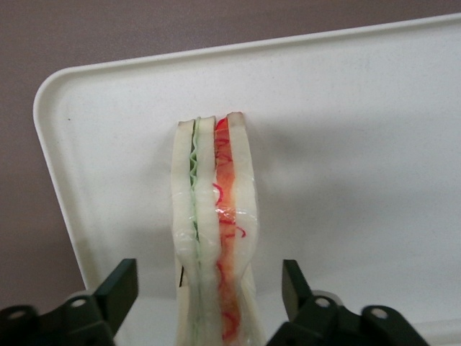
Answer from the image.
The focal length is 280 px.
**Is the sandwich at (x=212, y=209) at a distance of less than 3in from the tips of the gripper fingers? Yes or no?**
yes

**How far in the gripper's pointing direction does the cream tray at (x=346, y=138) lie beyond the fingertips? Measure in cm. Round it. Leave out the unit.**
6

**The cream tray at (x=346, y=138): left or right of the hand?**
right

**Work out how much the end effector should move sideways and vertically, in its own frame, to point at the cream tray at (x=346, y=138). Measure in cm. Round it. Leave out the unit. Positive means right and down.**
(10, -7)

